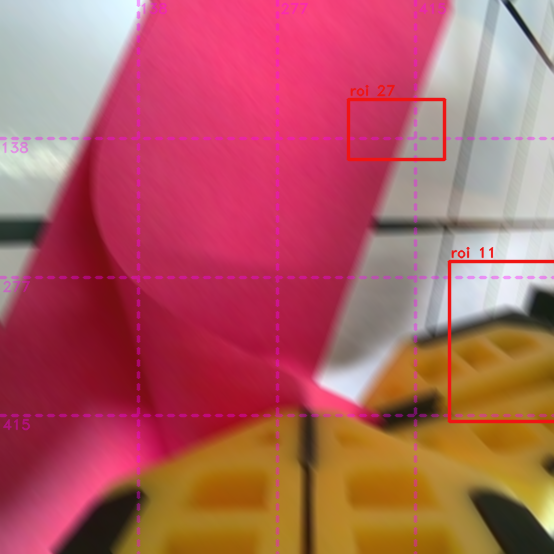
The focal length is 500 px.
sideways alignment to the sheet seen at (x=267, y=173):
left: 0.9 centimeters
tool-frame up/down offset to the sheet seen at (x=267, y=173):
up: 3.7 centimeters
